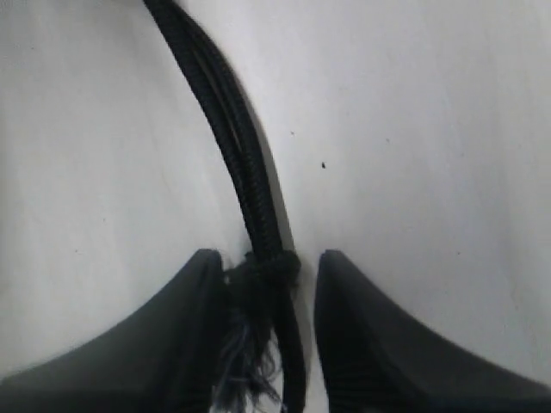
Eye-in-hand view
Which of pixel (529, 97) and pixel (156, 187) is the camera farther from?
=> pixel (156, 187)
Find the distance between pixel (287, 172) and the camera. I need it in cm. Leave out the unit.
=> 14.7
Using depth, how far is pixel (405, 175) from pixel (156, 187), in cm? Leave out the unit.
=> 8.9
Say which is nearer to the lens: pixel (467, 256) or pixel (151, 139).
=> pixel (467, 256)
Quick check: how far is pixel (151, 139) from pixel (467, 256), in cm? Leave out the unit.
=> 11.6
